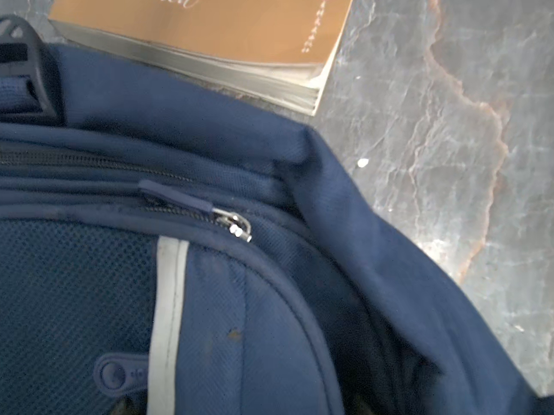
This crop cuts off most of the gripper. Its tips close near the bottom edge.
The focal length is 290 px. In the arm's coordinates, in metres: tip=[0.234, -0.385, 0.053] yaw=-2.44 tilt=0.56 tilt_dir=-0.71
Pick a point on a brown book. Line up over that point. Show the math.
Brown book: at (251, 39)
Spot straight below the gripper: (251, 366)
Offset right in the picture ≈ 0.003 m
Offset up in the picture ≈ 0.139 m
Picture right, in the arm's axes = (cos(yaw), sin(yaw)) = (cos(-2.44), sin(-2.44)) = (-0.764, -0.645)
Picture up, in the arm's axes = (-sin(yaw), cos(yaw)) = (0.645, -0.764)
Move = offset right * picture right + offset up * picture up = 0.003 * (-0.764, -0.645) + 0.139 * (0.645, -0.764) = (0.087, -0.108) m
Goal = tip + move = (0.234, -0.385) + (0.087, -0.108) = (0.321, -0.493) m
Length of the move = sqrt(0.087^2 + (-0.108)^2) = 0.139 m
Lined up already (within 0.02 m)? 0.139 >= 0.02, so no
